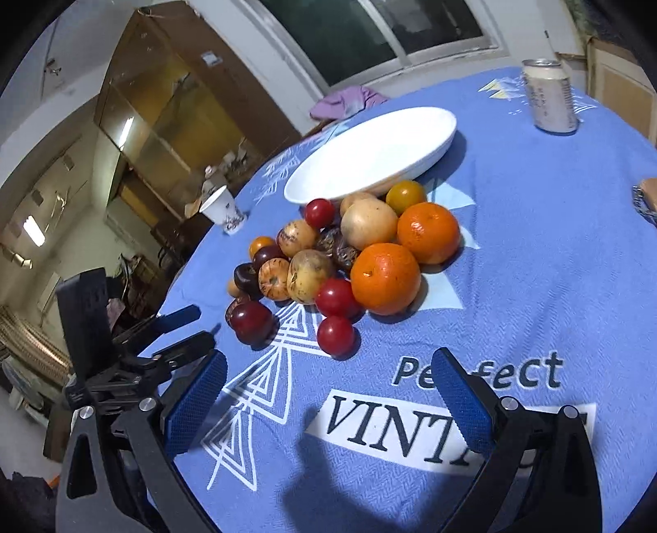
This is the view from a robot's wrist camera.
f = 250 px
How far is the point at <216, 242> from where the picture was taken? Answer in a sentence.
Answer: I'd say 49.9 centimeters.
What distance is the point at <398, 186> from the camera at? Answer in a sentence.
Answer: It's 20.3 centimeters away.
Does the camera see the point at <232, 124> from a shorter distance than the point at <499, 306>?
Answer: nope
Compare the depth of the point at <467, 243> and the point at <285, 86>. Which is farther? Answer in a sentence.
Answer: It's the point at <285, 86>.
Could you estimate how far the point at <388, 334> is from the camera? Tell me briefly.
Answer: Depth: 16.1 centimeters.
